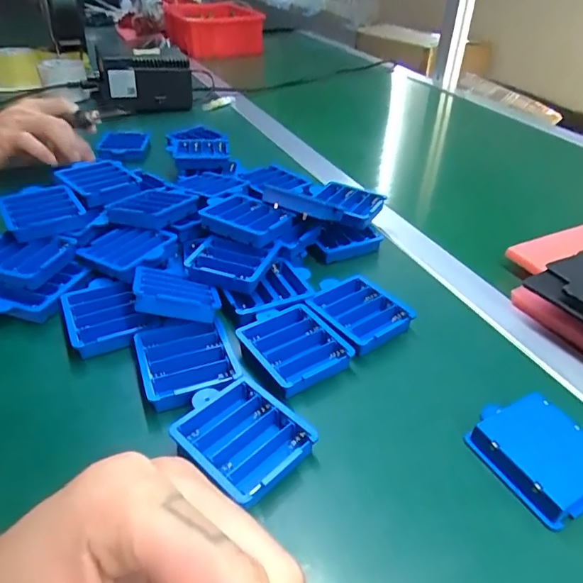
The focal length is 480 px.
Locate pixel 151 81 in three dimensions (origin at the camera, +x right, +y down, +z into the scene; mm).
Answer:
(-216, -323, 745)

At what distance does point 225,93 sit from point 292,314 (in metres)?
0.571

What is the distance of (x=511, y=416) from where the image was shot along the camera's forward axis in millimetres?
305

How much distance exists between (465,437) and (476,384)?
0.052m

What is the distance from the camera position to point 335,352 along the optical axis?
0.352 metres

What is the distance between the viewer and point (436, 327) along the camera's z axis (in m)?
0.400

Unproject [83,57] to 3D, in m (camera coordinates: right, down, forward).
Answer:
(-0.360, -0.404, 0.835)

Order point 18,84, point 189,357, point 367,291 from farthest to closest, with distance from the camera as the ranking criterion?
point 18,84, point 367,291, point 189,357

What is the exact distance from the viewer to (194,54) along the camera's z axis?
1.004 meters

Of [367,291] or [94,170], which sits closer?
[367,291]

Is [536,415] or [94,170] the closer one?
[536,415]

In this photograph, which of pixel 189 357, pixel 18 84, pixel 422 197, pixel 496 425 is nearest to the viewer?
pixel 496 425

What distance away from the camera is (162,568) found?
116 millimetres

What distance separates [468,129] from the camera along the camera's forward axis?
40.59 inches

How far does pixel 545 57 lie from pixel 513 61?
93 millimetres

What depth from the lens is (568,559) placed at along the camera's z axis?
251 mm

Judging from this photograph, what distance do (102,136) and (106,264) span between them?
12.84 inches

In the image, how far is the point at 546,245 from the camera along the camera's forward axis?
457 millimetres

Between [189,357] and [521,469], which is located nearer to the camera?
[521,469]

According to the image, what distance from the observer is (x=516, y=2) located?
1464mm

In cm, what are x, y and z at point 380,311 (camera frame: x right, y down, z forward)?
(7.2, 1.6, 39.1)

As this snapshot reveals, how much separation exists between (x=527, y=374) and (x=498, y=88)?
126.7 centimetres
